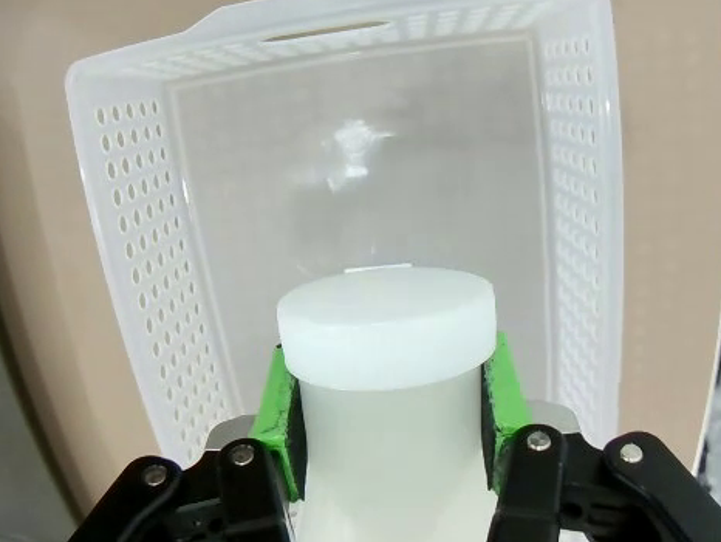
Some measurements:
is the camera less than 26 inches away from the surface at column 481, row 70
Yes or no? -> Yes.
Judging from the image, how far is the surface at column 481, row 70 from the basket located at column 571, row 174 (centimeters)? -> About 7.0 centimeters.
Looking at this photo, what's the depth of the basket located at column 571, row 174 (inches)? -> About 9.8 inches.
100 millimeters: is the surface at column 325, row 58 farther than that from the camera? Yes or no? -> Yes.
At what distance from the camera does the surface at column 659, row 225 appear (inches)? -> About 11.0 inches.
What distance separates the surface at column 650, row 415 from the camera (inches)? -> About 12.4 inches.
